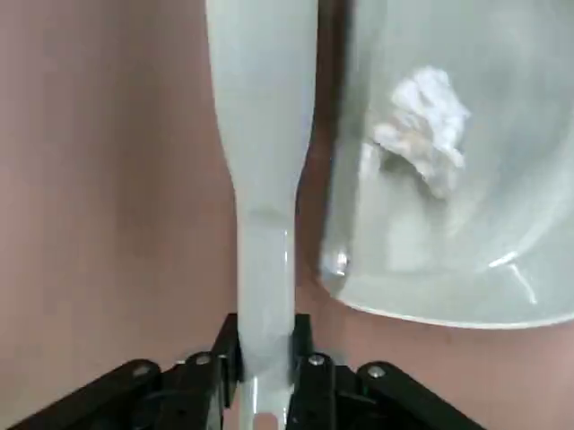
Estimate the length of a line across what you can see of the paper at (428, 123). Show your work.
Actual size ≈ 5.0 cm
Opposite edges: (392, 91), (463, 155)
Size in the image = sqrt((463 - 392)^2 + (155 - 91)^2) = 96 px
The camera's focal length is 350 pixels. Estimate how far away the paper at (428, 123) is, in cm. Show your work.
Depth = focal length * actual size / size in the image = 350 * 5.0 / 96 = 18.2 cm
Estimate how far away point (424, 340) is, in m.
0.255
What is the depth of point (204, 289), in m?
0.248
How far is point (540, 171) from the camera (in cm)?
18.1
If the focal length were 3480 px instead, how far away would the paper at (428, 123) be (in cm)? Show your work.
Depth = focal length * actual size / size in the image = 3480 * 5.0 / 96 = 181.2 cm
